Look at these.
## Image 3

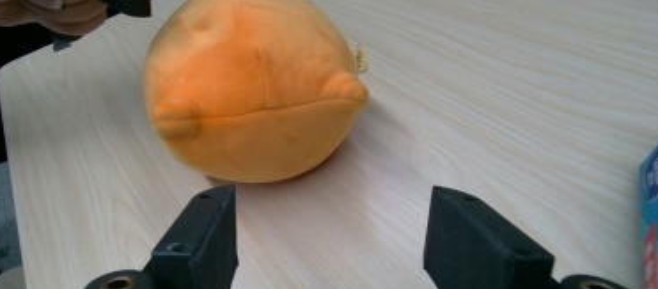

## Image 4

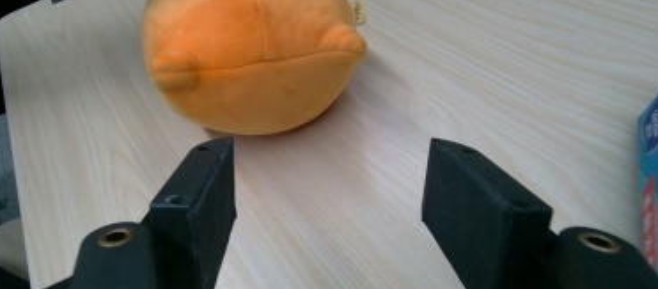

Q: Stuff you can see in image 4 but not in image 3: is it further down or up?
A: down
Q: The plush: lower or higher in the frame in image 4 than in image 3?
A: higher
